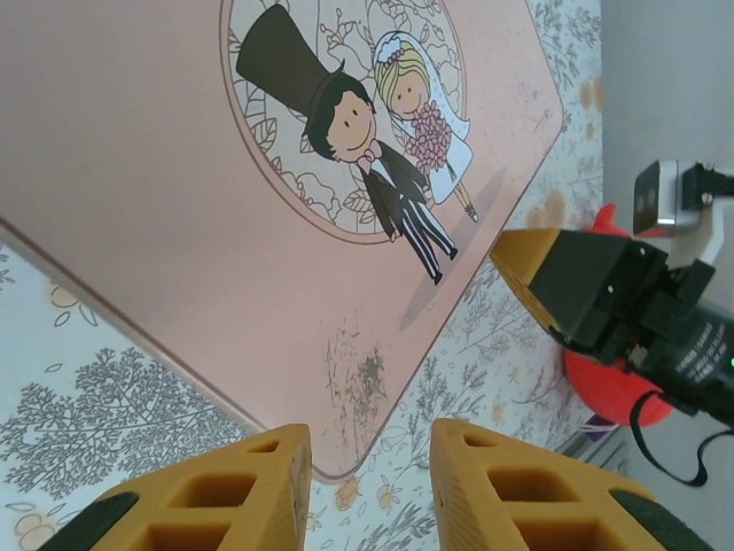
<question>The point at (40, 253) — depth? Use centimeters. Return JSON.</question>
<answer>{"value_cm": 10.3}</answer>
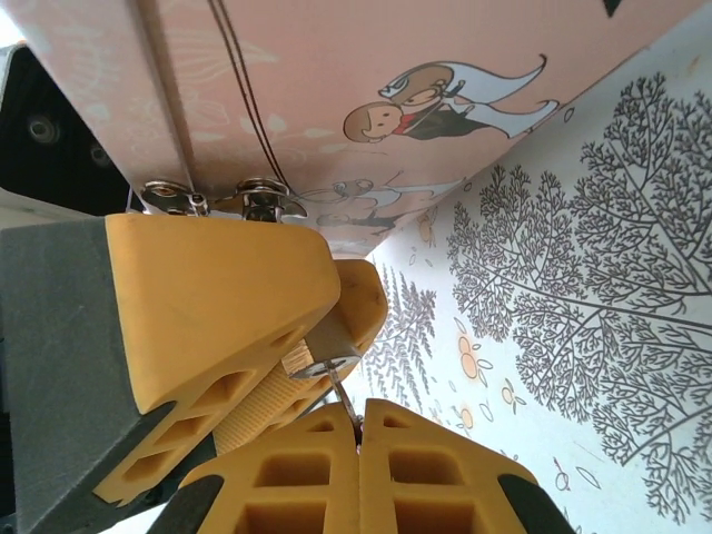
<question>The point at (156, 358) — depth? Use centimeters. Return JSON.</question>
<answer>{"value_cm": 7.1}</answer>
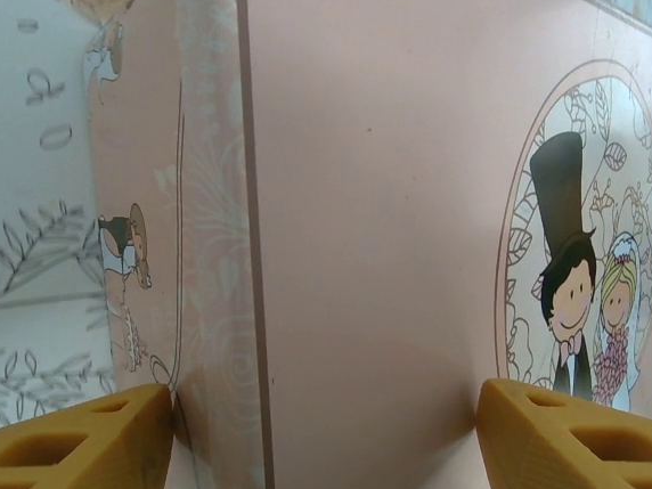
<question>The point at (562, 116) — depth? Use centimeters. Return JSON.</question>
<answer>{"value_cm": 11.1}</answer>
